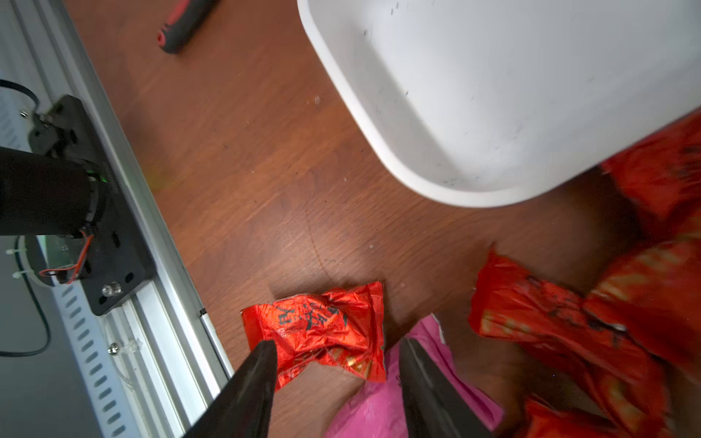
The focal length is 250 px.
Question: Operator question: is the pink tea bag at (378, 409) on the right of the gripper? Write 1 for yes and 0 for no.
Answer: 1

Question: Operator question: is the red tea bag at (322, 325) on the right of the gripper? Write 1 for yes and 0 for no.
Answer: 0

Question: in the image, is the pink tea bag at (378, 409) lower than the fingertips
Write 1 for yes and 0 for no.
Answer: 1.

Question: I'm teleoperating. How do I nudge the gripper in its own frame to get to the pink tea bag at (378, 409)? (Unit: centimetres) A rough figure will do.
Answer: Right by 2 centimetres / down by 6 centimetres / forward by 1 centimetre.

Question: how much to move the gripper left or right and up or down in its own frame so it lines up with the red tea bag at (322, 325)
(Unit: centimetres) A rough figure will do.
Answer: The sideways and vertical offset from the gripper's axis to the red tea bag at (322, 325) is 1 centimetre to the left and 4 centimetres down.

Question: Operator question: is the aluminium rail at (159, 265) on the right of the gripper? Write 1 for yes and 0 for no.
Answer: 0

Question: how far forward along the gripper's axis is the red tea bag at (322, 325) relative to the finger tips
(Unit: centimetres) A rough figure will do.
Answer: Roughly 5 centimetres.

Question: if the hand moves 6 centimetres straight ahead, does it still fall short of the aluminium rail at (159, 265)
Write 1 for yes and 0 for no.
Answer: 1

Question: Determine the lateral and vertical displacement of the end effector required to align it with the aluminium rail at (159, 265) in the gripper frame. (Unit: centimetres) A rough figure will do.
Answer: Left by 16 centimetres / down by 4 centimetres.

